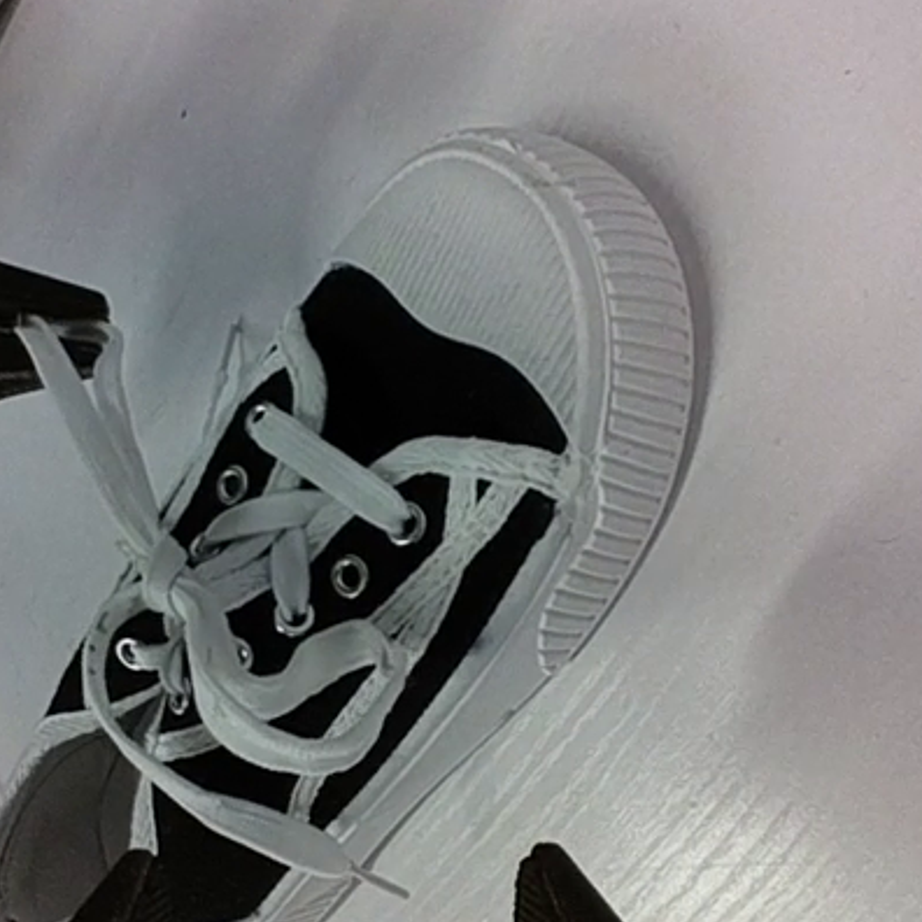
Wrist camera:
The gripper should point straight at the white sole at 636,371. How far must it move in each in-plane direction? (Unit: centimeters) Leave out the unit. Use signs: + is right and up. Answer: [5.1, 4.3]
how much left or right till im lined up with the shoe at 415,508
(Unit: centimeters) Leave out the unit. Count right as positive. Answer: 1.2
Checking: how far is the white sole at 636,371 from my camera right now? (Unit: centimeters) Leave out the unit. Answer: 13.9
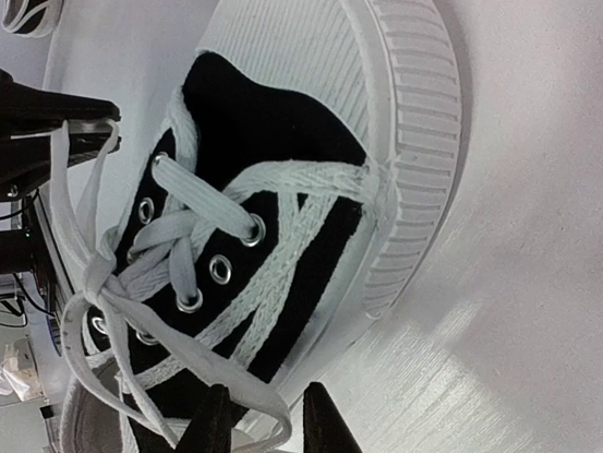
The gripper should point straight at the shoe at 281,219. How far must it move in each in-plane direction? (Unit: centimeters) Leave out the unit. Count right and up as positive. Answer: [0.1, 4.5]
Checking: how far is the shoe at 281,219 from my camera right now? (Unit: centimeters) Leave out the unit. Answer: 9.0
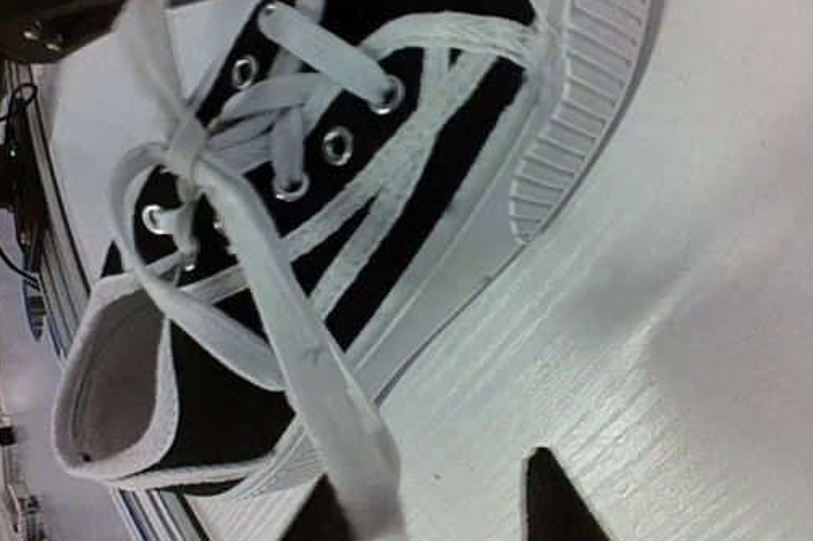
The gripper should point straight at the white sole at 598,2. How far must it move in each in-plane direction? (Unit: centimeters) Leave out the unit. Use signs: + is right and up. Answer: [2.8, 7.5]
Checking: how far is the shoe at 409,107 from my camera right now? (Unit: centimeters) Leave out the unit. Answer: 11.1
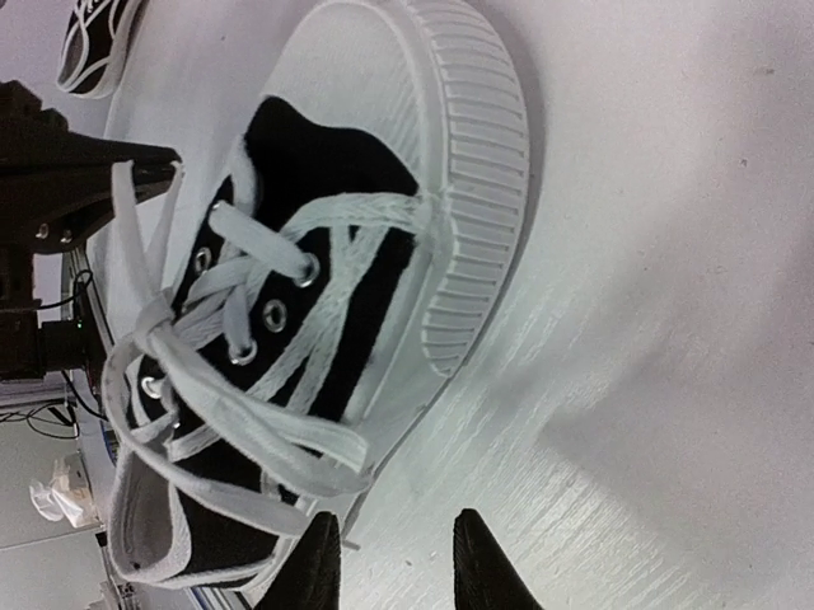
The gripper should point straight at the shoe at 344,276. How far must it move in each in-plane direction? (Unit: centimeters) Leave out the unit. Use signs: + is right and up. Answer: [-1.4, 5.0]
Checking: how far is the shoe at 344,276 from my camera right now? (Unit: centimeters) Leave out the unit. Answer: 9.9
